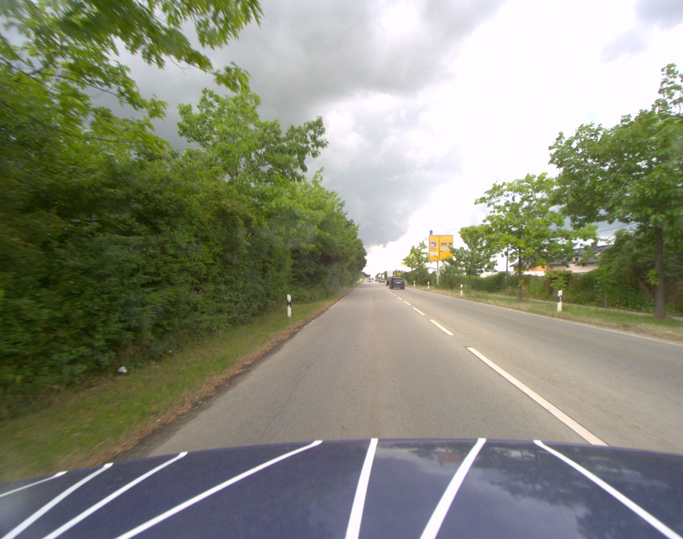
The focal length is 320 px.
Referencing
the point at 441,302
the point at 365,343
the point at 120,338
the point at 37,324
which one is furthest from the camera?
the point at 441,302

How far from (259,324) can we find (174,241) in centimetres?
545

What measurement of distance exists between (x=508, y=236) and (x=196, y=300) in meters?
15.8

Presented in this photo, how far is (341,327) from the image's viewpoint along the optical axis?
10790 mm

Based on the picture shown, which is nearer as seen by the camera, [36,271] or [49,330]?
[49,330]

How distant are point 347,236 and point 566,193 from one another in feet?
53.8

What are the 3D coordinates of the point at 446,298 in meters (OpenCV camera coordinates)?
(8.10, 2.21, 23.41)

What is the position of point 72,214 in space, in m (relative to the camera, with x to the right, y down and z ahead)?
(-4.96, -1.02, 6.58)

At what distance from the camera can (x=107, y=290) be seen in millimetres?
5149

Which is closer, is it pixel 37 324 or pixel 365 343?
pixel 37 324

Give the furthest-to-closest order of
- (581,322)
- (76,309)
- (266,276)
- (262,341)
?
(266,276)
(581,322)
(262,341)
(76,309)

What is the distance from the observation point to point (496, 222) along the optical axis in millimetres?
17209

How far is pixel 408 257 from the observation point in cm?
5274

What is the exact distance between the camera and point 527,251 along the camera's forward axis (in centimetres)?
1684

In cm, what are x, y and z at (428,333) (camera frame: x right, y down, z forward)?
(256, 185, 892)

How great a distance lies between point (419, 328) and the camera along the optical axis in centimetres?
971

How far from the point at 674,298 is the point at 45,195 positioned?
22.7m

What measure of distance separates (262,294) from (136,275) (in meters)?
6.21

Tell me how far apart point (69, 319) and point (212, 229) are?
418 centimetres

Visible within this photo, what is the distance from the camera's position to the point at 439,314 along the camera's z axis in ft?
43.2

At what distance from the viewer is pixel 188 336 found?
7.92 metres

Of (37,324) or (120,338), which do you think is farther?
(120,338)

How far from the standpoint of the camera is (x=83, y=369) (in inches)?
193
